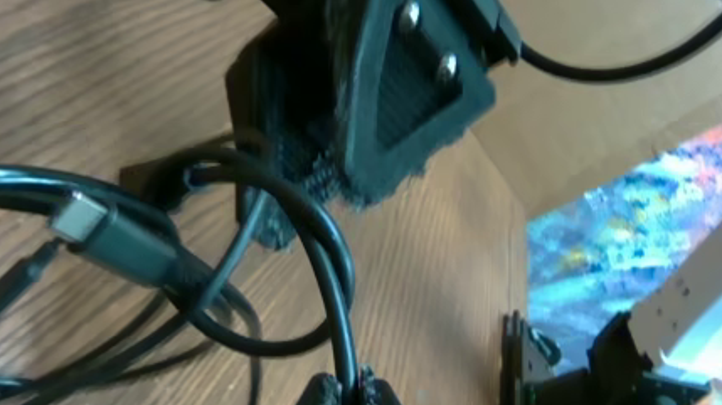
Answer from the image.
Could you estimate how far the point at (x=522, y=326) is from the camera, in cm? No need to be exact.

63

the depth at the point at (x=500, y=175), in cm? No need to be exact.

102

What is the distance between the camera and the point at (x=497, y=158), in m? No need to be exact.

1.02

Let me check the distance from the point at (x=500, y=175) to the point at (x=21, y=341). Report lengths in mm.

901

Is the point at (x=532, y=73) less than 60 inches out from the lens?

yes

